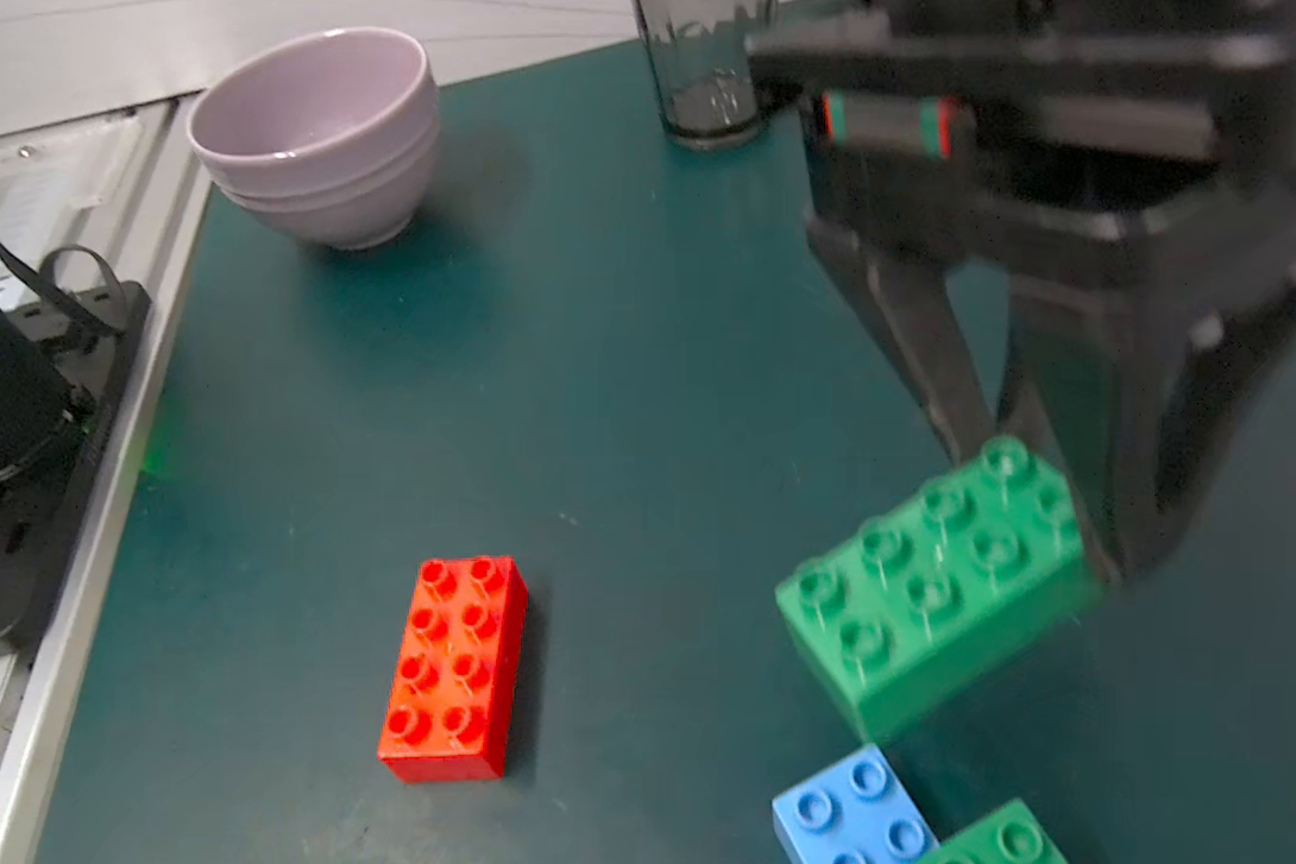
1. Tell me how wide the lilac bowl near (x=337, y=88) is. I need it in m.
about 0.106 metres
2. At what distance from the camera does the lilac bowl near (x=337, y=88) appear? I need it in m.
about 0.431 metres
